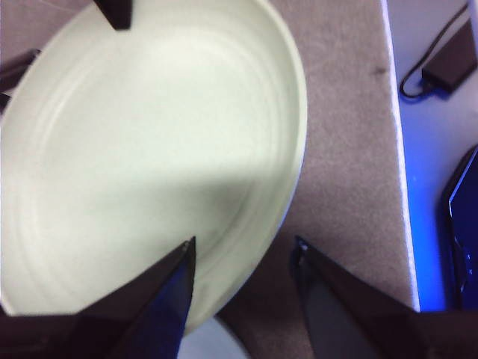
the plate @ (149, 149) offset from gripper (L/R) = left: 5.9 centimeters
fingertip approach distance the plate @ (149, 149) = 9.1 centimeters
